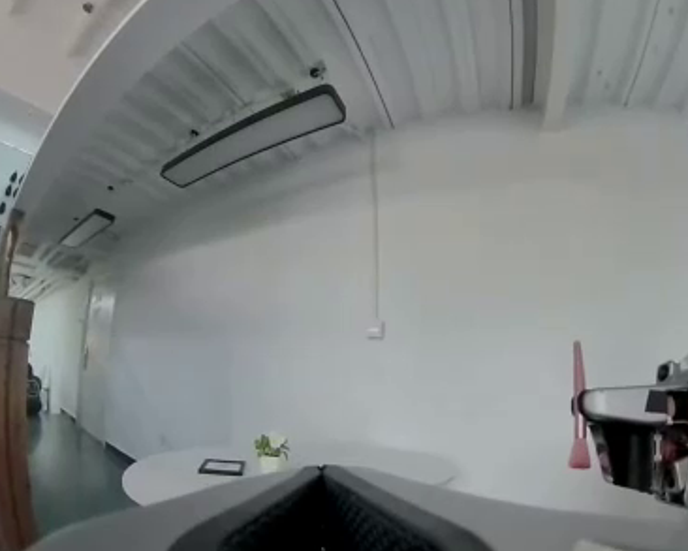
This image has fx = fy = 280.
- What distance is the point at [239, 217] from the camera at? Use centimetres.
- 213.8 centimetres
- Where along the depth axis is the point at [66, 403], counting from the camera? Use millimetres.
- 2933 millimetres
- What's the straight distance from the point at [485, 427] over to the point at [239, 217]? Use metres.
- 2.117 metres
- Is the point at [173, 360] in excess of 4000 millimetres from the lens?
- No
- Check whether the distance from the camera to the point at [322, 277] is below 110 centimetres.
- No
